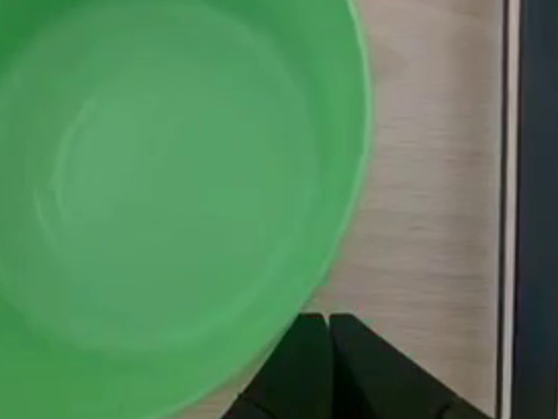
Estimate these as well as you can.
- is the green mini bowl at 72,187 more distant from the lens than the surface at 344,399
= Yes
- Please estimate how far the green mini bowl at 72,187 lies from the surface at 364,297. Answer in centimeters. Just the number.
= 8.5
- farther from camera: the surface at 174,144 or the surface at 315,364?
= surface at 174,144
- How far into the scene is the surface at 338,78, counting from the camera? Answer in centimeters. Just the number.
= 14.3
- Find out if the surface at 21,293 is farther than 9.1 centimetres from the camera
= Yes
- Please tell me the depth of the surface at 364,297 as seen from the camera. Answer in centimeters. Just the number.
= 18.5
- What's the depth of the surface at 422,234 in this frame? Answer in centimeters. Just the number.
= 18.7
